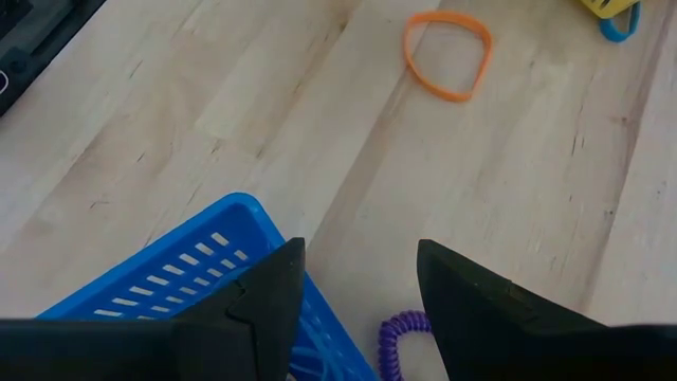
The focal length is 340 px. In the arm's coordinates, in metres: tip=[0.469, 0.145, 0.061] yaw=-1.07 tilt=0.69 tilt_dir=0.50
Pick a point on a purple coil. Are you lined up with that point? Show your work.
Purple coil: pixel (388, 337)
Spot straight below the gripper: (357, 272)
Error right in the image ≈ 0.015 m
Error up in the image ≈ -0.030 m
Image right, in the arm's axes = (cos(yaw), sin(yaw)) = (cos(-1.07), sin(-1.07)) = (0.480, -0.877)
Image up, in the arm's axes = (-sin(yaw), cos(yaw)) = (0.877, 0.480)
Move = error right * image right + error up * image up = 0.015 * (0.480, -0.877) + (-0.030) * (0.877, 0.480) = (-0.019, -0.028) m
New position = tip + move = (0.469, 0.145) + (-0.019, -0.028) = (0.450, 0.117) m
Length of the move = sqrt((-0.019)^2 + (-0.028)^2) = 0.034 m
Lined up (within 0.02 m)? 0.034 >= 0.02, so no
